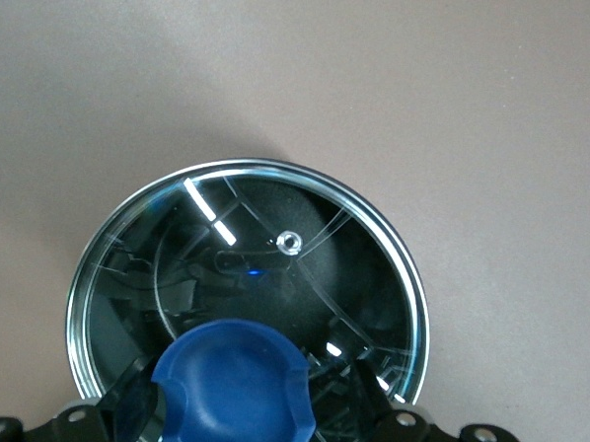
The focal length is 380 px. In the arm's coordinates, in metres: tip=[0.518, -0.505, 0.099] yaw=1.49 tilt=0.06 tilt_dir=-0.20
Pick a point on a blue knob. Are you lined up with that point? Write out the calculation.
Blue knob: at (236, 396)
Spot straight below the gripper: (253, 385)
Gap right in the picture ≈ -0.005 m
Gap up in the picture ≈ 0.008 m (measured parallel to the ground, though from here the point appears below the landing spot)
Picture right, in the arm's axes = (cos(yaw), sin(yaw)) = (cos(1.49), sin(1.49)) = (0.081, 0.997)
Picture up, in the arm's axes = (-sin(yaw), cos(yaw)) = (-0.997, 0.081)
Move = gap right · picture right + gap up · picture up = -0.005 · (0.081, 0.997) + 0.008 · (-0.997, 0.081) = (-0.008, -0.004) m
New position = tip + move = (0.518, -0.505) + (-0.008, -0.004) = (0.510, -0.509) m
Length of the move = √((-0.008)² + (-0.004)²) = 0.009 m
Lined up (within 0.02 m)? 0.009 < 0.02, so yes
